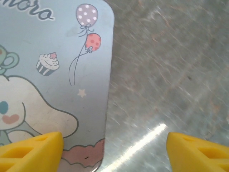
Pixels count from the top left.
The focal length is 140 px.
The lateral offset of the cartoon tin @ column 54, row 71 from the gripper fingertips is four centimetres left.
